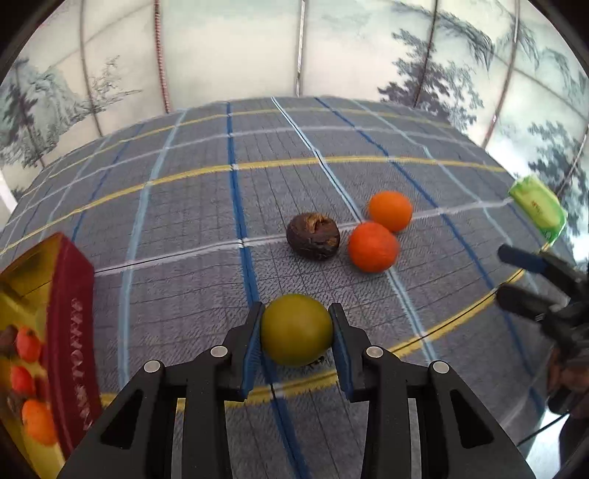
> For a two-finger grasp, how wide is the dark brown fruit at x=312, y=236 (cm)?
The dark brown fruit at x=312, y=236: about 4 centimetres.
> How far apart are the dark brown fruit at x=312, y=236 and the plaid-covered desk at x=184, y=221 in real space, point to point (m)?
About 0.12 metres apart.
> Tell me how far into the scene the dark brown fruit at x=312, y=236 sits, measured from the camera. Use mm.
149 millimetres, roughly.
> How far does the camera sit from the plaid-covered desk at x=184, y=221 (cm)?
The depth is 18 centimetres.
